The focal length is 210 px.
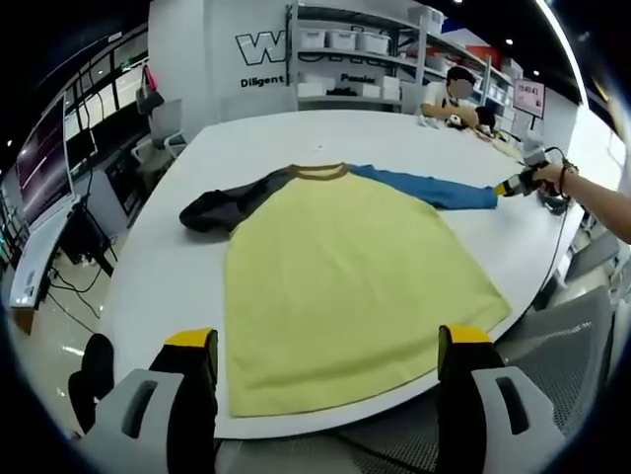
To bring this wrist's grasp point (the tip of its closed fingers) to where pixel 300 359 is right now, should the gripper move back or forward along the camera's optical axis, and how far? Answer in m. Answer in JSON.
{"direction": "forward", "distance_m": 0.056}

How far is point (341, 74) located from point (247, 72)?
1.226 metres

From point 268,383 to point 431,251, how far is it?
27.5 cm

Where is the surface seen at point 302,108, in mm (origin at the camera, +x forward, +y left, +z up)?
(2207, 220, 1570)

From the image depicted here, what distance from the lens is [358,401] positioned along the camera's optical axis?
152mm

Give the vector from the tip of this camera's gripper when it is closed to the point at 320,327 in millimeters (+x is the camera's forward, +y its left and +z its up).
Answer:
(82, -3, -45)

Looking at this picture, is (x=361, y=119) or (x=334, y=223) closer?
(x=334, y=223)

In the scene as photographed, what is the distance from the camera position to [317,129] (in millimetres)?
697

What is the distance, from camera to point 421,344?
187mm

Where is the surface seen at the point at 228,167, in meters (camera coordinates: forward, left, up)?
(0.484, 0.238, 0.180)

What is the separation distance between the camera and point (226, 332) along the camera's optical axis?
7.79 inches

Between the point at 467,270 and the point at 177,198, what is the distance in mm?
576

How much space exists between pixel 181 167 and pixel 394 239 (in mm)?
619

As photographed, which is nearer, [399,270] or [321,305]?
[321,305]

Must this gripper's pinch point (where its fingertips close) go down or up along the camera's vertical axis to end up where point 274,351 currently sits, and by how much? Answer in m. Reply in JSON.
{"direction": "down", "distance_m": 0.065}

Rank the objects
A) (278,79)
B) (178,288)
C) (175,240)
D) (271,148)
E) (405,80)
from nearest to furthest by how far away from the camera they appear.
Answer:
(178,288) < (175,240) < (271,148) < (278,79) < (405,80)

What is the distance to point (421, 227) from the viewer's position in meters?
0.320

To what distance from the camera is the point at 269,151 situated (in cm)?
54.5

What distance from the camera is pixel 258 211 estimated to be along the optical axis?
13.40 inches

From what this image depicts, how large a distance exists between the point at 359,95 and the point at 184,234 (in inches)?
99.78

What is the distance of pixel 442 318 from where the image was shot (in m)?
0.206

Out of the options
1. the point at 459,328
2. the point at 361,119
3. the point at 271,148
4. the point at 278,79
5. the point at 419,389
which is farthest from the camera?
the point at 278,79

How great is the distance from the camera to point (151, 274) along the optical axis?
9.68 inches

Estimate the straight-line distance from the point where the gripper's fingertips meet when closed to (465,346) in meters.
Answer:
0.089

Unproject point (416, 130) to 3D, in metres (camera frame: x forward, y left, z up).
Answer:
(0.797, -0.442, 0.485)

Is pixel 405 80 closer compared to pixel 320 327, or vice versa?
pixel 320 327

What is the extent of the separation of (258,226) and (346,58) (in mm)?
2947
